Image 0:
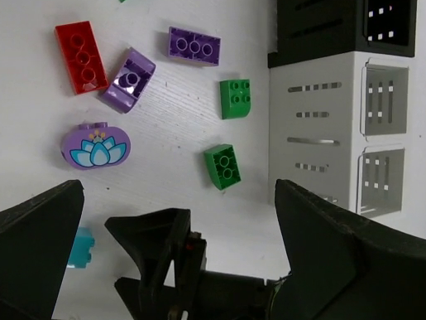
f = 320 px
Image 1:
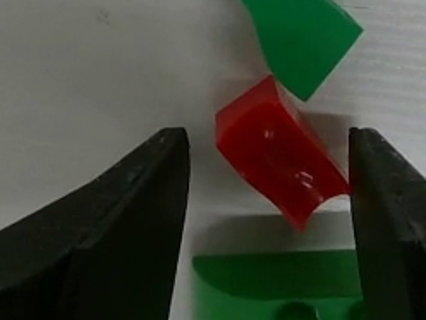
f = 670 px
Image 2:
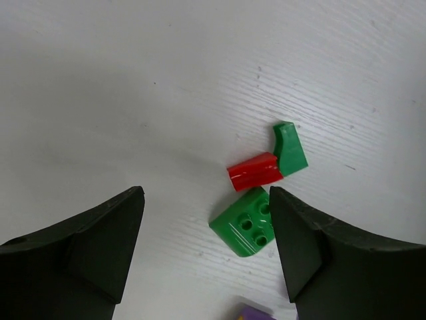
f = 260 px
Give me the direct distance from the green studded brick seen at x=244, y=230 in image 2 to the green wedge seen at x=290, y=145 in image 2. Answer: Somewhere around 6.2 centimetres.
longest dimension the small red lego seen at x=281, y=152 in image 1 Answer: It measures roughly 2.8 centimetres.
